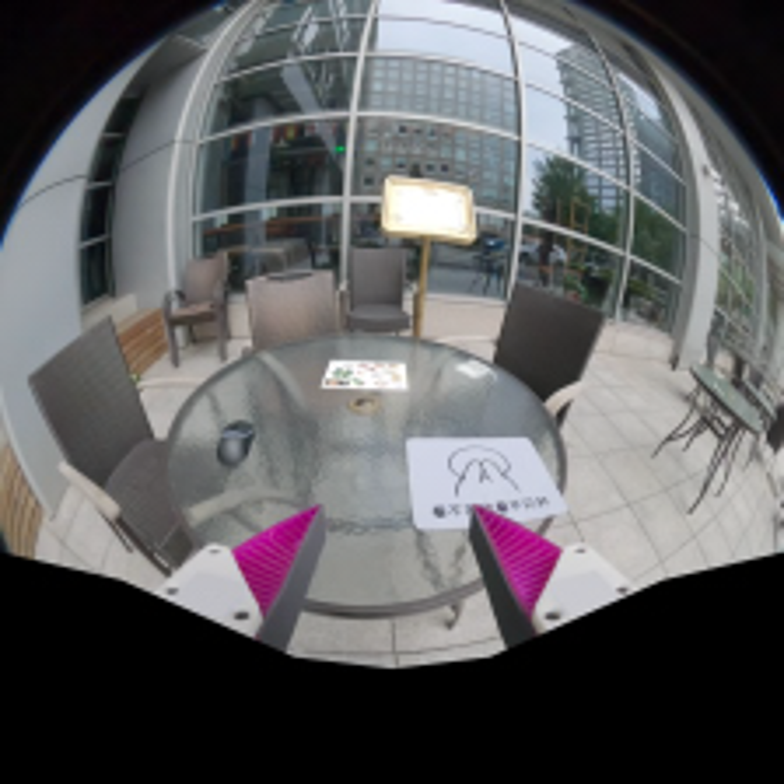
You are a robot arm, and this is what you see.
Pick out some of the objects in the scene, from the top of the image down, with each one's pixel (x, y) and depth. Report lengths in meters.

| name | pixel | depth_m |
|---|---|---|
| sign stand | [428, 211] | 1.213 |
| brown wicker chair | [376, 274] | 2.679 |
| brown wicker chair | [204, 285] | 2.569 |
| brown wicker chair | [281, 306] | 1.511 |
| wooden bench | [141, 337] | 2.222 |
| brown wicker chair | [547, 341] | 1.300 |
| white printed card | [390, 376] | 0.815 |
| black computer mouse | [236, 439] | 0.509 |
| metal bistro table | [341, 453] | 0.549 |
| white printed card | [505, 477] | 0.508 |

